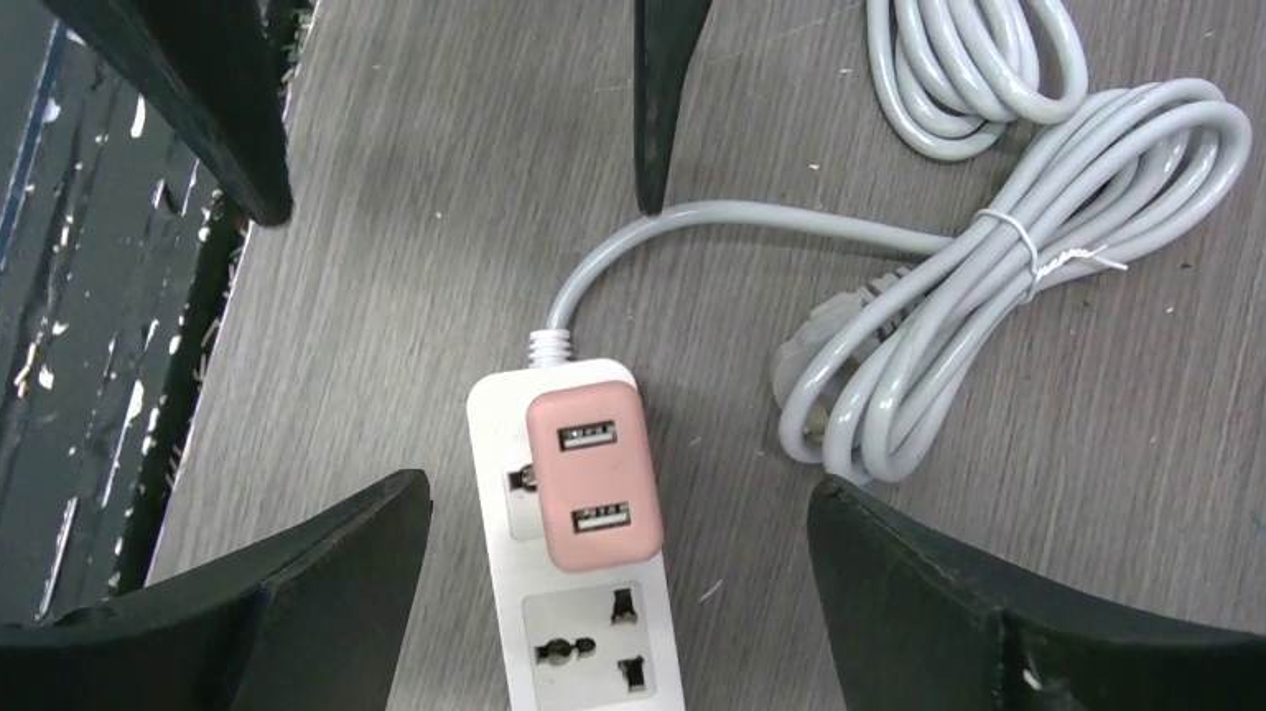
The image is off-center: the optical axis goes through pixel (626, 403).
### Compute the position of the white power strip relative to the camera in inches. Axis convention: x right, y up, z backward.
(-0.5, -2.4, -7.8)

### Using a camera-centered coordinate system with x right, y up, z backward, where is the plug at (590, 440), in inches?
(-0.3, -0.3, -6.1)

